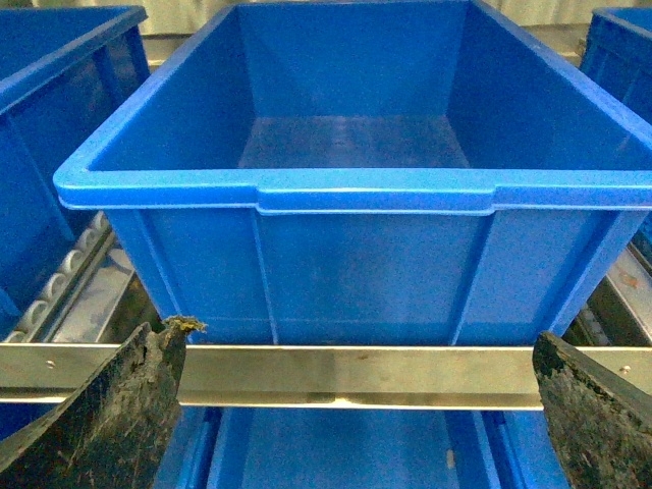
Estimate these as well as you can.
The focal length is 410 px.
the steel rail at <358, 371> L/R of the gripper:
right
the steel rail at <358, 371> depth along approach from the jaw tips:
5.2 in
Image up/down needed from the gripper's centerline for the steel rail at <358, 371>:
down
